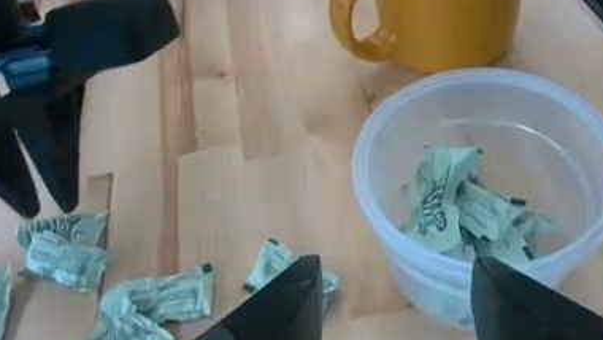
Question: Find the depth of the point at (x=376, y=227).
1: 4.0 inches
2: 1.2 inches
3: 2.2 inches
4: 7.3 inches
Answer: 4

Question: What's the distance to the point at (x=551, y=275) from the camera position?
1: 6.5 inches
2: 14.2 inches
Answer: 1

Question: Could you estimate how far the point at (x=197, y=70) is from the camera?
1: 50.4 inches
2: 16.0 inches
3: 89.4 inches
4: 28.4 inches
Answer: 2

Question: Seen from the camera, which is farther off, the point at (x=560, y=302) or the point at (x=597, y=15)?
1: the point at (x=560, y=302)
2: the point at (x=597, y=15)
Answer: 2

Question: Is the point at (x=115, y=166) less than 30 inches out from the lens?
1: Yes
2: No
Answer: 1

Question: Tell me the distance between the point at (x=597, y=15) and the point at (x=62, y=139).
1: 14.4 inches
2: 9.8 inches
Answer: 1

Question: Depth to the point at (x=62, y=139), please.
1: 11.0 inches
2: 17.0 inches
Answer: 1

